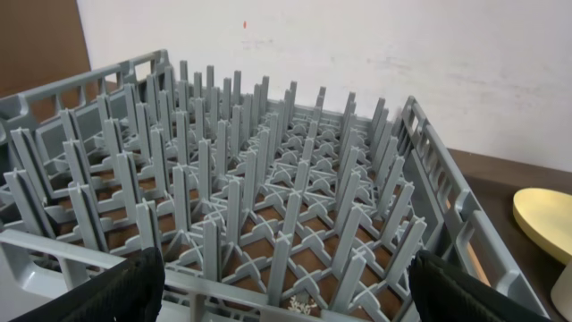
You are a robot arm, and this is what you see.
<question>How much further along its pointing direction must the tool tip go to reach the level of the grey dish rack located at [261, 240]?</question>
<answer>17.2 cm</answer>
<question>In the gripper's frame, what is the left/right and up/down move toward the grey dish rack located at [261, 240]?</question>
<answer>left by 2.9 cm and down by 14.1 cm</answer>
